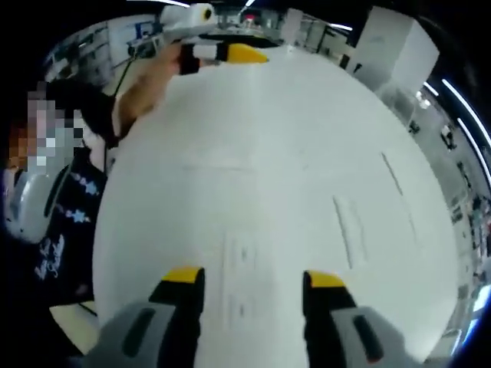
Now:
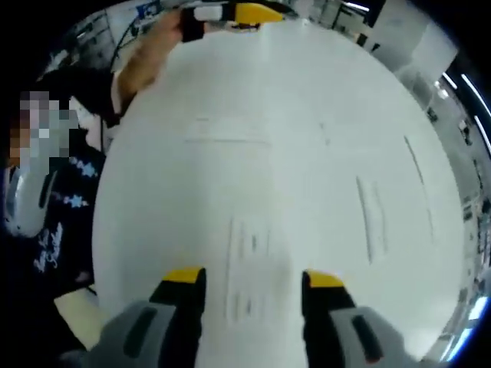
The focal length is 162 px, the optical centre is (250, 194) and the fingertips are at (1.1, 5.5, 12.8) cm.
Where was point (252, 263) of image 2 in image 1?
[243, 272]
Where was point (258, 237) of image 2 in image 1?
[247, 249]
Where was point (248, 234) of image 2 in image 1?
[238, 247]
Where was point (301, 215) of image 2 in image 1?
[284, 231]
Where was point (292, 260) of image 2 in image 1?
[279, 269]
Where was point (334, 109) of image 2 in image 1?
[313, 134]
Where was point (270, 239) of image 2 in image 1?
[258, 251]
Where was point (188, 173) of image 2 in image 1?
[183, 195]
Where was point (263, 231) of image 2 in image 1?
[251, 245]
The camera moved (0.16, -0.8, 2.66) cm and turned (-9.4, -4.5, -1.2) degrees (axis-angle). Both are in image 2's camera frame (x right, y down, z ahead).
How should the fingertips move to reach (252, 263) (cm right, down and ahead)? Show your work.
In image 1: (243, 272)
Lens distortion: too large to triangulate
Estimated depth: about 13.1 cm
Right of the camera: about 0.2 cm
Down from the camera: about 6.0 cm
From the fingertips = (right, down, depth) - fingertips = (0.2, 6.0, 13.1) - (1.1, 5.5, 12.8) = (-0.9, 0.5, 0.3) cm
Would the fingertips close on that exact spot? yes
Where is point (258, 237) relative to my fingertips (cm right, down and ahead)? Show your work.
In image 1: (247, 249)
Lens distortion: too large to triangulate
Estimated depth: about 13.8 cm
Right of the camera = (x - centre x) * depth / focal length = (258 - 250) * 13.8 / 162 = 0.7 cm
Down from the camera = (y - centre y) * depth / focal length = (237 - 194) * 13.8 / 162 = 3.7 cm
From the fingertips = (right, down, depth) - fingertips = (0.7, 3.7, 13.8) - (1.1, 5.5, 12.8) = (-0.4, -1.8, 1.0) cm
Would the fingertips close on that exact spot? no
